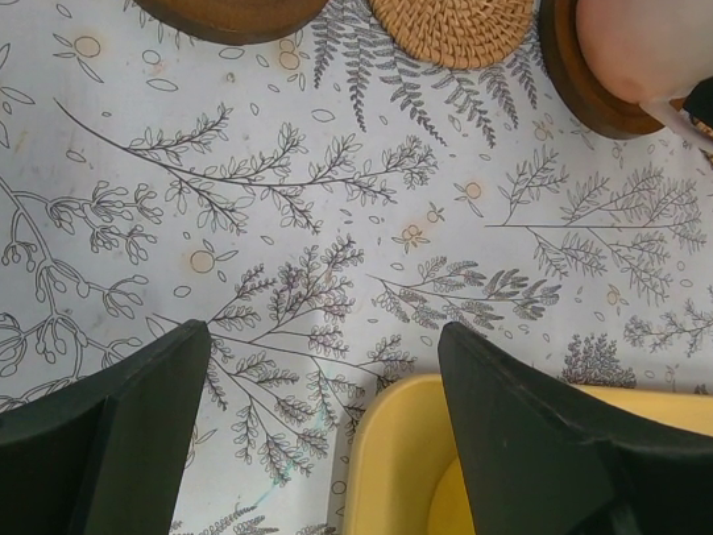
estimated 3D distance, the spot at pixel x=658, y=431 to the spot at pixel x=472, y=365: 4.7 cm
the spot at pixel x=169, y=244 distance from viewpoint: 19.2 cm
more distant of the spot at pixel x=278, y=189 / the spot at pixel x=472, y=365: the spot at pixel x=278, y=189
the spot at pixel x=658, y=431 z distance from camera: 7.5 cm
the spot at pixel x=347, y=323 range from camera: 22.1 cm
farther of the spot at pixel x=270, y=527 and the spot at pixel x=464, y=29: the spot at pixel x=464, y=29
